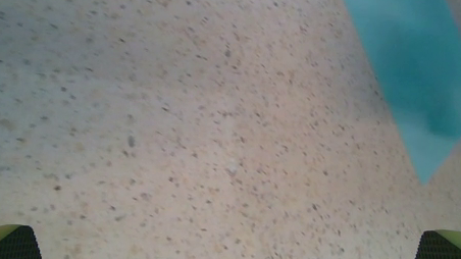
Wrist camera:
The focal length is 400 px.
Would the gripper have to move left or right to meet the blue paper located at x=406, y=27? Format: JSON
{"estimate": "right"}
